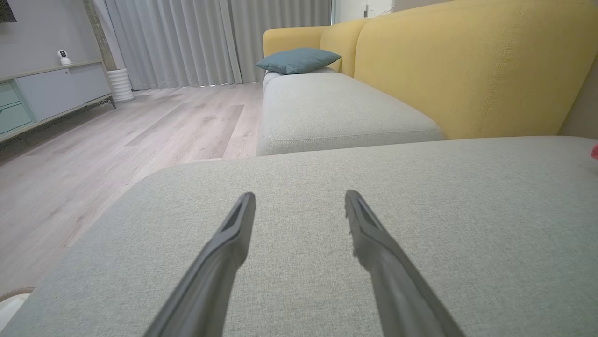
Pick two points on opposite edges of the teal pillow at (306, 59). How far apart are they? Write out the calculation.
Physical span: about 65.3 cm
Edge pixels: (256, 63), (340, 57)
Apparent span = sqrt((340 - 256)^2 + (63 - 57)^2) = 84 px
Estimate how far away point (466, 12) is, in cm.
62.3
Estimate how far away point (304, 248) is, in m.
0.25
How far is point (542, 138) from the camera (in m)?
0.50
